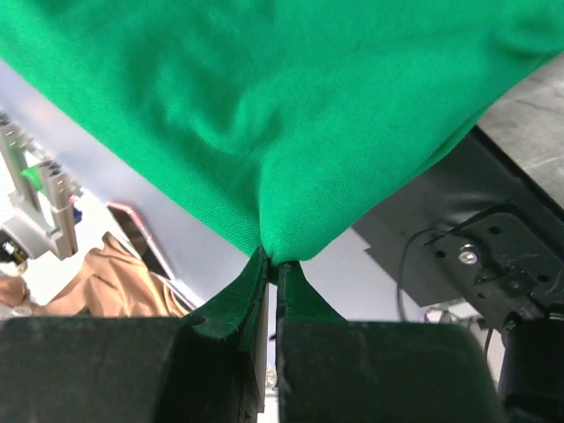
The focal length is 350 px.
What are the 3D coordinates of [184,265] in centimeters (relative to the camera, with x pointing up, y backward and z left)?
(-8.6, -53.0, 16.0)

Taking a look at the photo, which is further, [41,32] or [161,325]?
[41,32]

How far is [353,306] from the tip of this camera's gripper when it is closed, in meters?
0.215

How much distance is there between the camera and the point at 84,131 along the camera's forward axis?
45.1 cm

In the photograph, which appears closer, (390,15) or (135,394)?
(135,394)

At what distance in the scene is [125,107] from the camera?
0.141 metres

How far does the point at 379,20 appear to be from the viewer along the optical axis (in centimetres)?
14.2

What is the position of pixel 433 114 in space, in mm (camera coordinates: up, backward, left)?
(38, -137, -57)

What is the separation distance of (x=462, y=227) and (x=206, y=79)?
0.171m

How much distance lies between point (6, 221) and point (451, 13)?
955mm

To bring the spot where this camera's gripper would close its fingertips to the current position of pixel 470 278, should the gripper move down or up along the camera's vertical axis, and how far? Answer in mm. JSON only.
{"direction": "down", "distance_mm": 28}

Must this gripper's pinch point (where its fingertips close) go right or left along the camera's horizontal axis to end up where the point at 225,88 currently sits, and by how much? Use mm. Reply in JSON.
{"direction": "left", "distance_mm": 23}

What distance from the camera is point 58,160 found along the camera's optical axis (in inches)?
22.77

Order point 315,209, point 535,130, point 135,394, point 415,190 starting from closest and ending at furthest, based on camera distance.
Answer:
1. point 135,394
2. point 315,209
3. point 535,130
4. point 415,190

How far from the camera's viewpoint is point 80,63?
13.9 centimetres

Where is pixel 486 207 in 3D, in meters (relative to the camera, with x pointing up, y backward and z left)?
(0.001, -0.200, -0.115)

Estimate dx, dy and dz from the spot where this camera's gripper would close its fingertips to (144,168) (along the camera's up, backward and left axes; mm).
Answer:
(36, -1, 58)

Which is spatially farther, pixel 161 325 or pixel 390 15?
pixel 390 15

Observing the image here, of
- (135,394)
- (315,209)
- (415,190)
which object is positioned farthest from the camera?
(415,190)

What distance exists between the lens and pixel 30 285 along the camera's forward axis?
2.971 ft

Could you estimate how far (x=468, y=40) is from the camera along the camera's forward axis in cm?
13.6

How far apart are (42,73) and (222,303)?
0.131 m

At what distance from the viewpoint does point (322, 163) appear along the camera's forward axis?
0.136 metres

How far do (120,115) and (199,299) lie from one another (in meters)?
0.488

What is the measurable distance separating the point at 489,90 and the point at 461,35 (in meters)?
0.025

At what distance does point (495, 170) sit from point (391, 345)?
188mm

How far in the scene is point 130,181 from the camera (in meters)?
0.458
